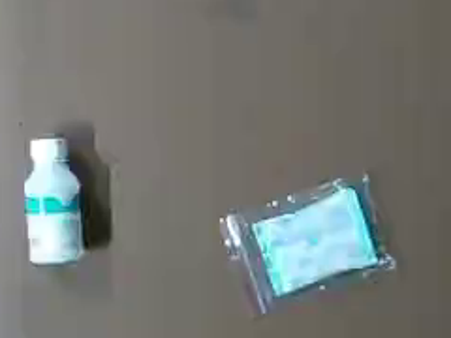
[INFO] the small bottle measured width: 4 cm
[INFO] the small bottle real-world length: 10 cm
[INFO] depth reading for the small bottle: 58 cm
